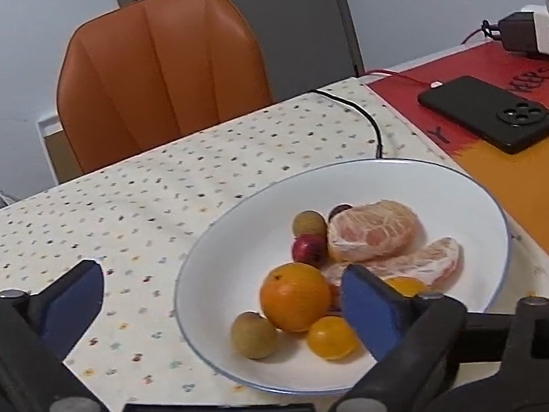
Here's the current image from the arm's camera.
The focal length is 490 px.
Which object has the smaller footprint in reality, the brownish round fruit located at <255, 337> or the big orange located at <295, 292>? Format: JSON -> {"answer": "brownish round fruit"}
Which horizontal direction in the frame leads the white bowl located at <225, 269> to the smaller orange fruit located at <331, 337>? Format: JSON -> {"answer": "right"}
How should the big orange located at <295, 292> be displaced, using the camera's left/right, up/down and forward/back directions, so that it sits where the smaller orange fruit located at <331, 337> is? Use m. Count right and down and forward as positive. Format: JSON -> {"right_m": 0.018, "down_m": 0.021, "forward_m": -0.019}
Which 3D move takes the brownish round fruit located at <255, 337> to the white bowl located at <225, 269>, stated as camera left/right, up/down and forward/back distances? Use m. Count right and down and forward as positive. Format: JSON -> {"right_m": -0.016, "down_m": -0.022, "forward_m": 0.076}
